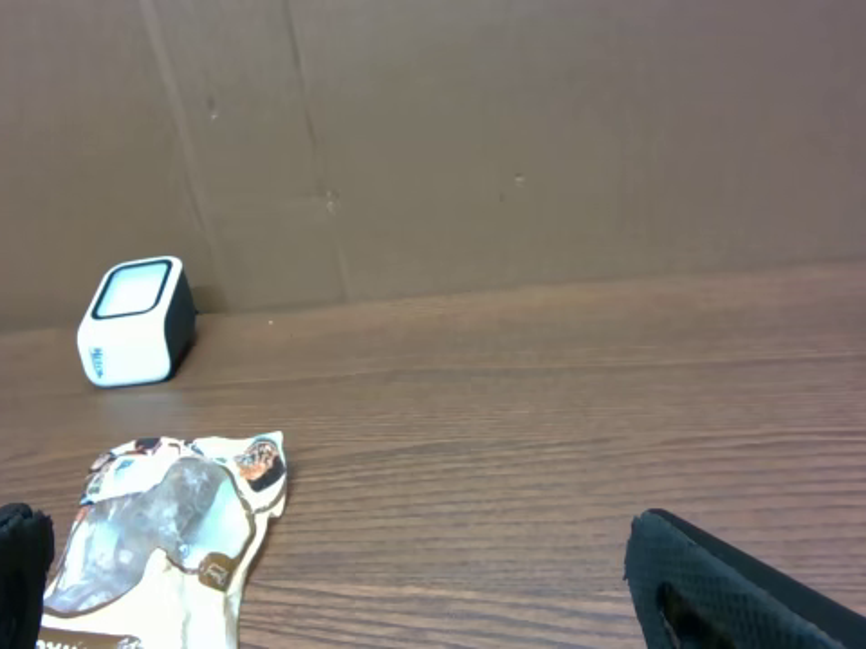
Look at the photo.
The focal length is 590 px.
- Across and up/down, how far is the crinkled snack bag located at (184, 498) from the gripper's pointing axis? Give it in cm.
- Go 10.2 cm left and 17.4 cm down.
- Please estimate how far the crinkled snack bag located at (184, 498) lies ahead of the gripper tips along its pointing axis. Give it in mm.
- Looks like 206 mm.
